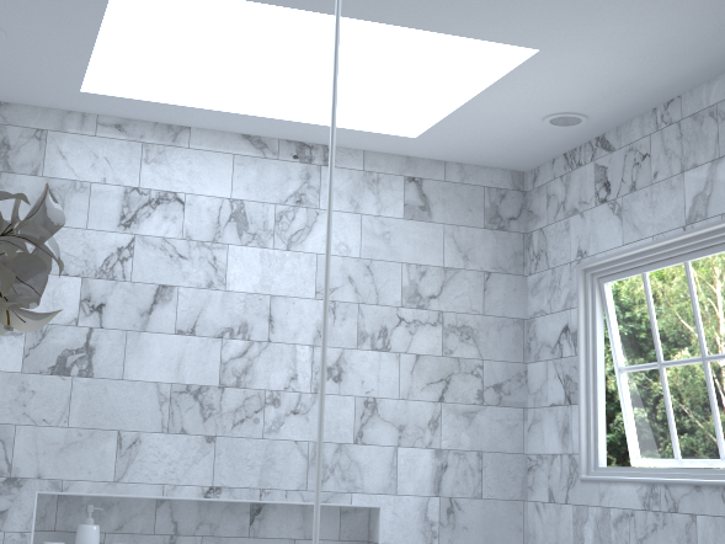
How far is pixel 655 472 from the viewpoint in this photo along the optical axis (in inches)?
202

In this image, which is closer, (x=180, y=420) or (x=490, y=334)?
(x=180, y=420)

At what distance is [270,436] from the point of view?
5.57 m

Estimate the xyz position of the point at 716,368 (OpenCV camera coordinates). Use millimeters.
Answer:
(1672, 452, 5315)

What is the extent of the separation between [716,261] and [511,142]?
142 centimetres

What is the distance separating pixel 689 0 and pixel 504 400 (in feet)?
7.57

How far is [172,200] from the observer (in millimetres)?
6208

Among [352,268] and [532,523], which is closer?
[532,523]

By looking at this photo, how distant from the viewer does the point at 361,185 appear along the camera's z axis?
6.42 m

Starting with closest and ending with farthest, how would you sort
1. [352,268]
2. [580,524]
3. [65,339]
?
[580,524] → [65,339] → [352,268]

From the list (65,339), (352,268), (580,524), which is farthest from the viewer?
(352,268)

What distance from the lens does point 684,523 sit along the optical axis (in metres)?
4.83

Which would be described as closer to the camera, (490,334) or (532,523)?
(532,523)

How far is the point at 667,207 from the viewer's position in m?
5.79

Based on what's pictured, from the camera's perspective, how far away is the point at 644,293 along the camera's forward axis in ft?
18.9

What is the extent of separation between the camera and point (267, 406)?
5.66 meters

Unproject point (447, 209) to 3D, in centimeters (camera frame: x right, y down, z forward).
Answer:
(49, -37, 642)

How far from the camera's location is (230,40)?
6518mm

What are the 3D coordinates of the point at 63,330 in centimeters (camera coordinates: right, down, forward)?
(-159, 31, 575)

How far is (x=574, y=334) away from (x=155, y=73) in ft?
9.24

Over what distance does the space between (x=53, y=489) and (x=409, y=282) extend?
2.20 m

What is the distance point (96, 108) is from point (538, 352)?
2.90m

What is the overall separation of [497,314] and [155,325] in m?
1.88
